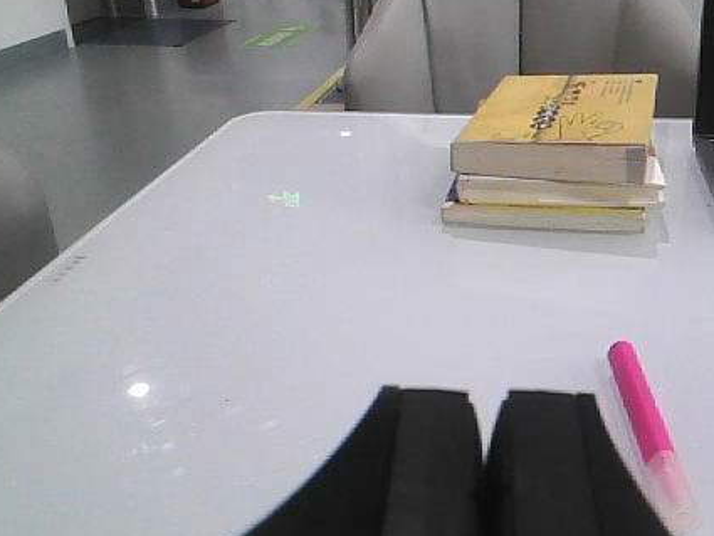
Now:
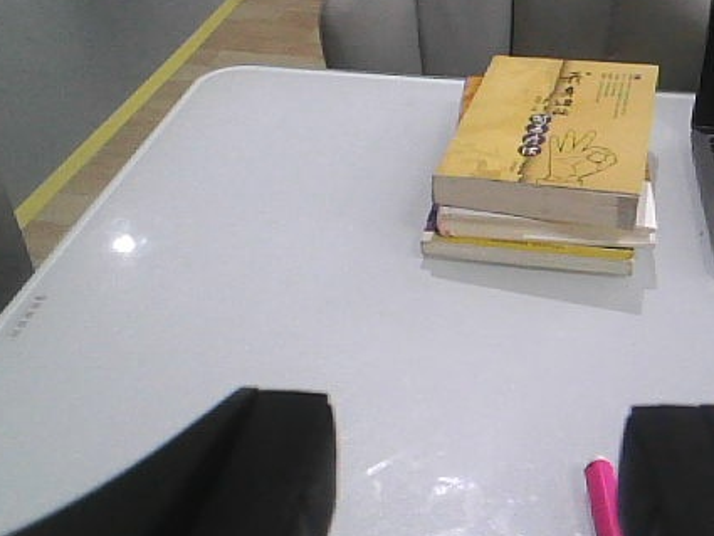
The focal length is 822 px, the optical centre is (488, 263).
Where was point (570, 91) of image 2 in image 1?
[577, 92]
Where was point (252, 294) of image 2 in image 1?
[282, 252]
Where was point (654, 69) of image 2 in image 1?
[653, 77]
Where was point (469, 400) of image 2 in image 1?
[492, 317]
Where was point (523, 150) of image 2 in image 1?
[535, 126]
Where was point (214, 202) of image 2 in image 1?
[245, 194]
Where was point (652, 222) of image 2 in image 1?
[661, 181]
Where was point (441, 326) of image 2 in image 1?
[462, 270]
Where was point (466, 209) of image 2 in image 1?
[483, 175]
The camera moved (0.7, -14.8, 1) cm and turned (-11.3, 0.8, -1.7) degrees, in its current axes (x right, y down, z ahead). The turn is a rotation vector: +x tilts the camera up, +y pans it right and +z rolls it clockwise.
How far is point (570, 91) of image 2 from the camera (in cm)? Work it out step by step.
Match in image 1: (577, 92)
Lens distortion: small
With the camera's turn undone = (577, 92) rotated by (11.3, -0.8, 1.7) degrees = (579, -84)
Parallax in y = -84 - 91 = -175 px
Pixels from centre = -84 - 263 = -347 px
Depth = (focal length * move down - pixels from centre * move ahead) / parallax = (822 * (-14.8) - (-347) * 1) / (-175) = (-12165.6 - (-347)) / (-175) = -11818.6 / (-175) = 67.5 cm
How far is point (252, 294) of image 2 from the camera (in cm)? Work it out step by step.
Match in image 1: (282, 252)
Lens distortion: small
With the camera's turn undone = (282, 252) rotated by (11.3, -0.8, 1.7) degrees = (268, 80)
Parallax in y = 80 - 294 = -214 px
Pixels from centre = 80 - 263 = -183 px
Depth = (focal length * move down - pixels from centre * move ahead) / parallax = (822 * (-14.8) - (-183) * 1) / (-214) = (-12165.6 - (-183)) / (-214) = -11982.6 / (-214) = 56.0 cm
